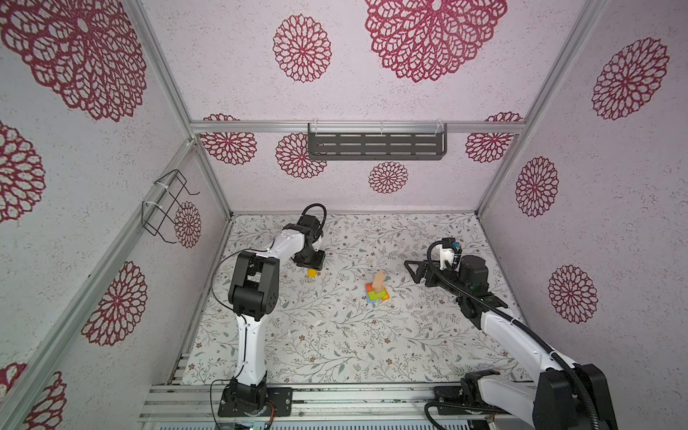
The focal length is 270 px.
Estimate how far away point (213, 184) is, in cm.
112.0
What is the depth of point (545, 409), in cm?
42.9
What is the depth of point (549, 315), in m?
0.880
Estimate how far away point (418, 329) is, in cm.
89.4
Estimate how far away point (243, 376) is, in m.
0.639
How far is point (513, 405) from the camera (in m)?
0.542
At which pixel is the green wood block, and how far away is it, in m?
(373, 296), 0.947 m
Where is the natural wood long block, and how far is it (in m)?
(378, 283), 0.890 m
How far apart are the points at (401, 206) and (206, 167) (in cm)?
85.9
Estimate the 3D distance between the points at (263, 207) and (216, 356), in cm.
66.3
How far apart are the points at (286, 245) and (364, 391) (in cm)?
49.5
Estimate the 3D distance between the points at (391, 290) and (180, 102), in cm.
95.9
